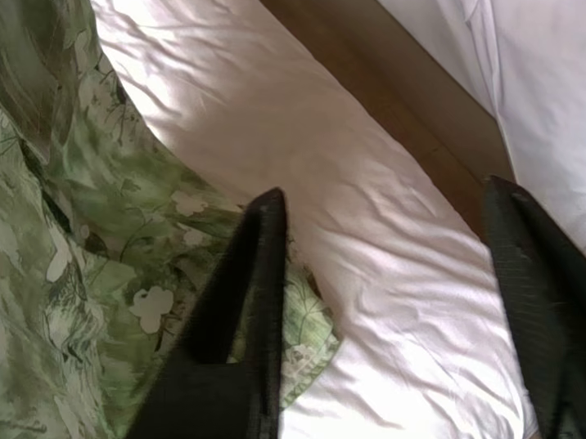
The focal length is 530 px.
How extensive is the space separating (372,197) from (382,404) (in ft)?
0.88

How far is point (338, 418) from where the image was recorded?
1.802ft

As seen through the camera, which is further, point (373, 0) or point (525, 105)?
point (373, 0)

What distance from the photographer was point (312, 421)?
1.779ft

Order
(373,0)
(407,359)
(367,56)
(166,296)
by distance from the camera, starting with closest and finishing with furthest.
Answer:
(166,296) < (407,359) < (373,0) < (367,56)

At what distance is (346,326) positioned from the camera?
1.981 feet

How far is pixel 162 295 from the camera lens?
52.2 cm

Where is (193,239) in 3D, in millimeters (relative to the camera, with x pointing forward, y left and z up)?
(558, 103, -21)

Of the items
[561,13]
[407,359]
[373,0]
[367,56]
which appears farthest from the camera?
[367,56]

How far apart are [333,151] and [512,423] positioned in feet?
1.35

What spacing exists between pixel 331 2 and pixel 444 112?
0.49 meters

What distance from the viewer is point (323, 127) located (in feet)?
2.43

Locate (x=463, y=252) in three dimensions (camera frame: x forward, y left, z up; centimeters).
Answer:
(69.7, -22.9, -4.5)

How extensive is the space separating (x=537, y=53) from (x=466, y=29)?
196 mm

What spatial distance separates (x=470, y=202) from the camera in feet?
4.92

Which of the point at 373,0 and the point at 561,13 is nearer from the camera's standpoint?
the point at 561,13

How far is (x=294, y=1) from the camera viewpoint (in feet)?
5.65

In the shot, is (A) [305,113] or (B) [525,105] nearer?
(A) [305,113]

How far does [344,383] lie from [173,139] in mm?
358

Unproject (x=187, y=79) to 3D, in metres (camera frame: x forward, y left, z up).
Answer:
(0.725, 0.142, 0.187)

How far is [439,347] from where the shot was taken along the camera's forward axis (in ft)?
2.02

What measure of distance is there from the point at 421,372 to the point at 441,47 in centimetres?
93.8

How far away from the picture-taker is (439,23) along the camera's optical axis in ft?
4.10
